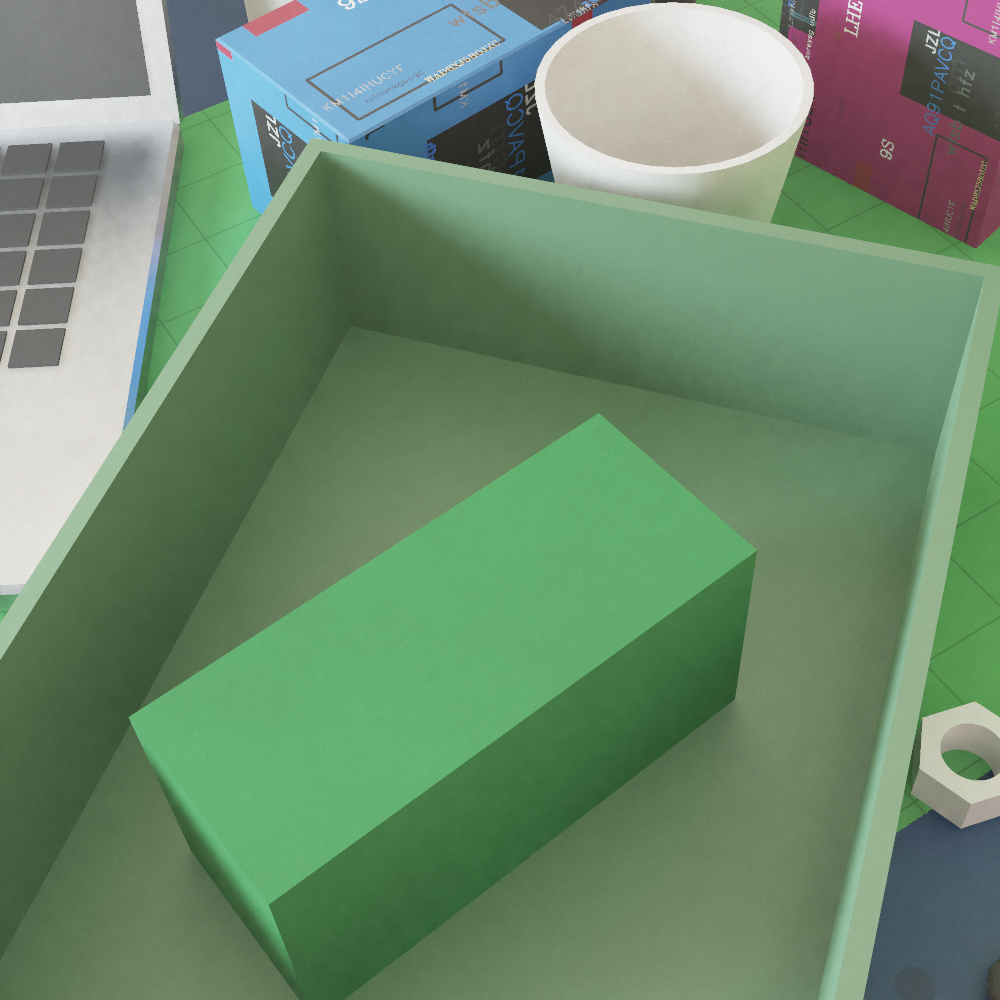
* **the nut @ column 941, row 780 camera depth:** 377 millimeters
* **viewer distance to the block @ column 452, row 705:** 331 millimeters
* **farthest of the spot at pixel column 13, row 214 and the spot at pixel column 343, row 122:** The spot at pixel column 13, row 214
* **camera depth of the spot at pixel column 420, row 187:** 441 millimeters
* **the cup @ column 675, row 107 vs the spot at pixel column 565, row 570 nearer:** The spot at pixel column 565, row 570
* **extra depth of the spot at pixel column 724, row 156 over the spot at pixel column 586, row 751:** 141 millimeters
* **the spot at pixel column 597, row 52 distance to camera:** 480 millimeters
